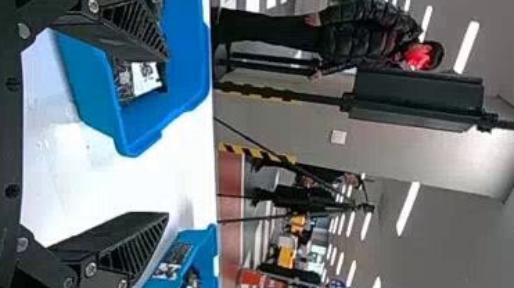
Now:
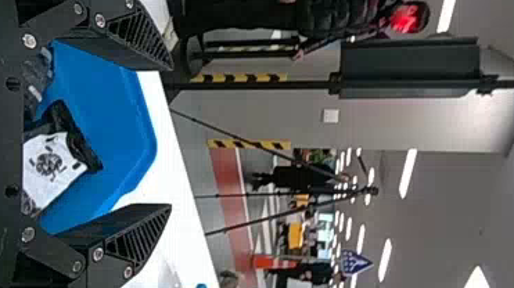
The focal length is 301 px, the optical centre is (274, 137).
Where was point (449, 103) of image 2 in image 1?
[451, 138]
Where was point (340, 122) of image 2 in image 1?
[346, 144]
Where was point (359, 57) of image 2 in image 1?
[372, 81]
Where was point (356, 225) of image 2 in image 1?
[348, 261]
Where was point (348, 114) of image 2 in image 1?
[355, 137]
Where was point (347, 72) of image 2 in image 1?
[359, 93]
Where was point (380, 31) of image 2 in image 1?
[395, 63]
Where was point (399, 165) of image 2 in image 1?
[399, 202]
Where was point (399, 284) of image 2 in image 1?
out of view
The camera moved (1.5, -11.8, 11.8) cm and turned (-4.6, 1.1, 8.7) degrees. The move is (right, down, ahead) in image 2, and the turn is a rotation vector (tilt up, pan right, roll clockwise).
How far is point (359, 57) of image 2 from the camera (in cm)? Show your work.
In image 1: (372, 81)
Lens distortion: small
Corrected for the turn = (372, 81) rotated by (4.6, -1.1, -8.7) degrees = (356, 42)
Parallax in y = 42 − 57 = -15 px
Pixels from centre = 42 − 137 = -95 px
Depth = (focal length × move down − pixels from centre × move ahead) ÷ parallax = (301 × (-11.8) − (-95) × 11.8) ÷ (-15) = (-3551.8 − (-1121)) ÷ (-15) = -2430.8 ÷ (-15) = 162.1 cm
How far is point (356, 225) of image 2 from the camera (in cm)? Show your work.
In image 1: (348, 261)
Lens distortion: small
Corrected for the turn = (348, 261) rotated by (4.6, -1.1, -8.7) degrees = (355, 222)
Parallax in y = 222 − 225 = -3 px, too small to triangulate
Depth ≈ 857.6 cm
